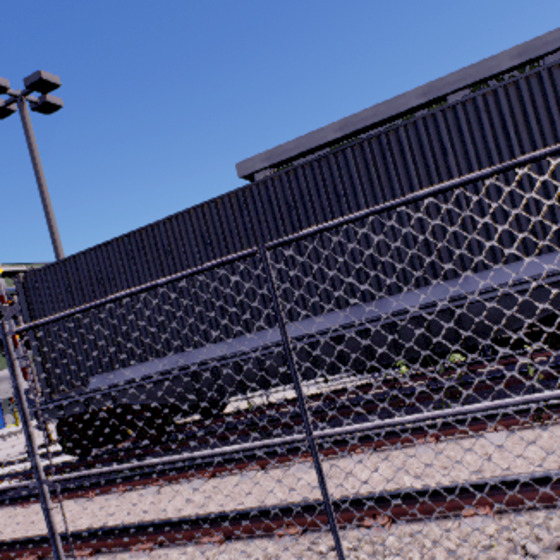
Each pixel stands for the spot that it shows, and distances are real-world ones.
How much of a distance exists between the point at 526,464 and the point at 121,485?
17.7 ft

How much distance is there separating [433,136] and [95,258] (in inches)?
258

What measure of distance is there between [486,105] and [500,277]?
2.35m

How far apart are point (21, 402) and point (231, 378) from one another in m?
5.69

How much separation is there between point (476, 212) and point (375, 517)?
5056mm

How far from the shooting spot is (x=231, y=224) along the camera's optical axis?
9.34 meters

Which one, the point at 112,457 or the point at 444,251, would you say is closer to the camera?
the point at 444,251

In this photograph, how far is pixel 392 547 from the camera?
352cm

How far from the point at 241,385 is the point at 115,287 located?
125 inches

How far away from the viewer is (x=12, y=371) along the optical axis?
3.79 meters

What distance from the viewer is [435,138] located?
788cm

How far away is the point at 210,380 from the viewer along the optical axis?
950 centimetres

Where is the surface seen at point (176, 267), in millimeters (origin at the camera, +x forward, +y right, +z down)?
(9885, -1828, -199)

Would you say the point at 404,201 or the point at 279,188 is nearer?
the point at 404,201

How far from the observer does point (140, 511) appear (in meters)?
6.28

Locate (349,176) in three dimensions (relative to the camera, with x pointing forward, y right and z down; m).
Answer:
(8.43, 1.07, -1.55)

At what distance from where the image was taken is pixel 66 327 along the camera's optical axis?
36.3 ft

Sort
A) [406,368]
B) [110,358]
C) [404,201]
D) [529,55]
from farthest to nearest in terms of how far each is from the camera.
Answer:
[529,55] → [406,368] → [110,358] → [404,201]

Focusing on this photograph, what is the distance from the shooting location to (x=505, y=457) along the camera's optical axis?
471 cm

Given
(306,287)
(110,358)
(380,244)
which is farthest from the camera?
(110,358)

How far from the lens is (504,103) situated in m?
7.44

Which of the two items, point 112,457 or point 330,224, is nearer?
point 330,224

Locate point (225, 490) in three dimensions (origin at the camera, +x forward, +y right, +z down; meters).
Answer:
(6.17, -0.61, 2.42)
